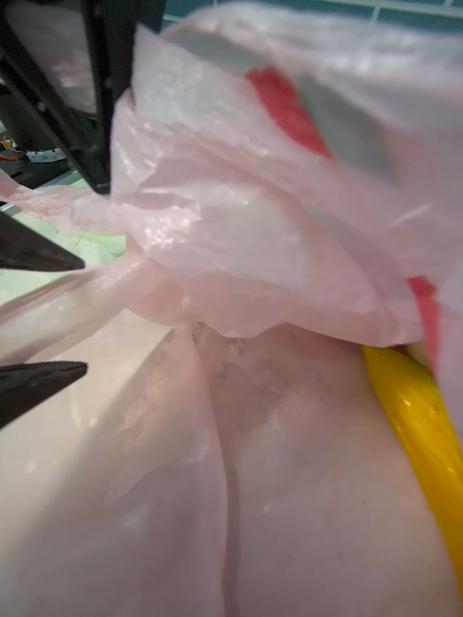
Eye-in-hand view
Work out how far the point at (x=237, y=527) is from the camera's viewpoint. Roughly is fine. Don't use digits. twelve centimetres
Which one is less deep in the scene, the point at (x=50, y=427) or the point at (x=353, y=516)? the point at (x=353, y=516)
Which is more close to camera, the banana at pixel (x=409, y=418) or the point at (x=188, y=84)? the point at (x=188, y=84)
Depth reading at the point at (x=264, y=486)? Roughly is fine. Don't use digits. thirteen centimetres
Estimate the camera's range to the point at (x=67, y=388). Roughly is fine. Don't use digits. sixteen centimetres
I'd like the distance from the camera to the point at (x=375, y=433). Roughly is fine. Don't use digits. fourteen centimetres
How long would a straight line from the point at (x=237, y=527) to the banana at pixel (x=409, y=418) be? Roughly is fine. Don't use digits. nine centimetres
